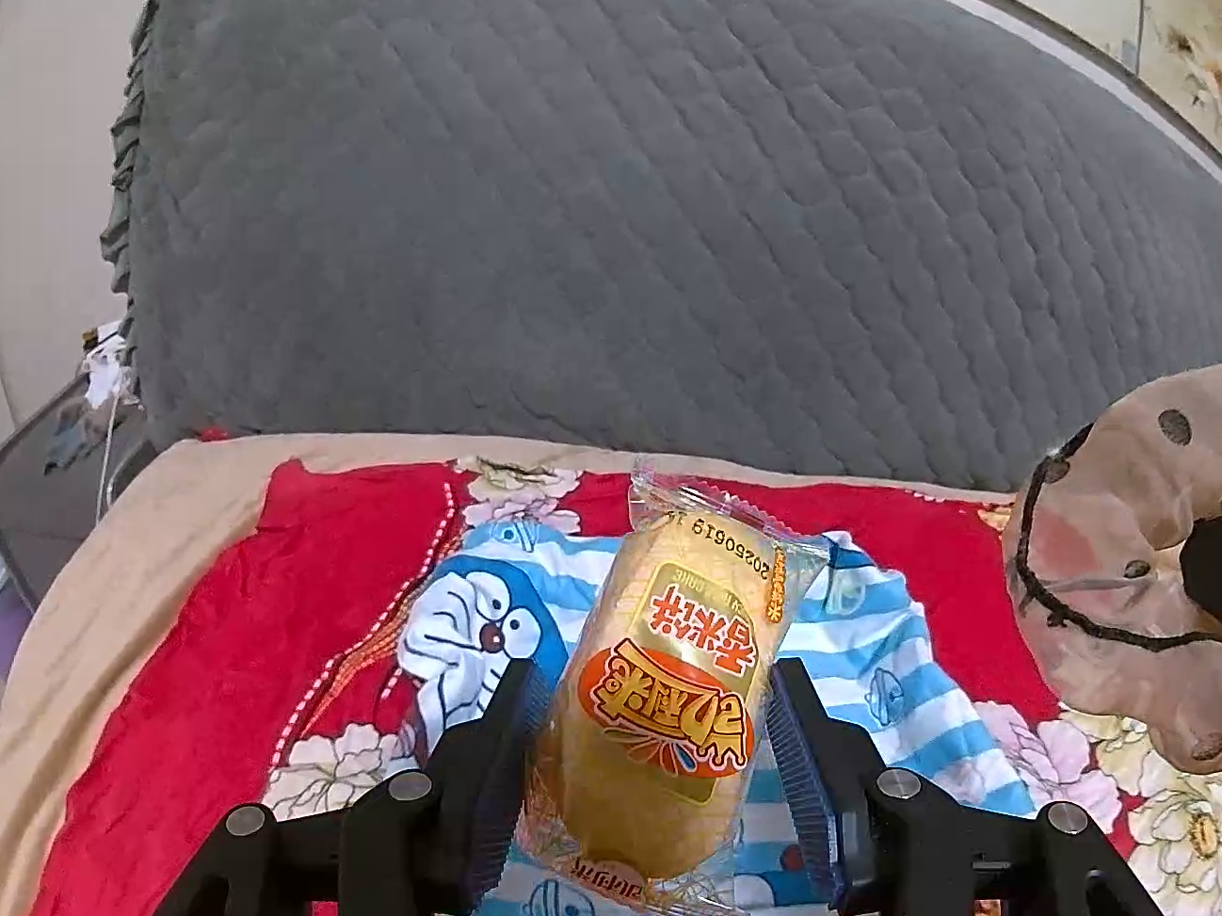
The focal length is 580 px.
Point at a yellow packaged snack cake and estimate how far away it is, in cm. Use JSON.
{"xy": [646, 747], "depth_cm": 9.5}
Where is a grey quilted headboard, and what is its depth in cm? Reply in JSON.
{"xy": [583, 181], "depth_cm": 46.7}
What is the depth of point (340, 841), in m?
0.062
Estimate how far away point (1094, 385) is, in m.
0.611
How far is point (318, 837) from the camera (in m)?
0.065
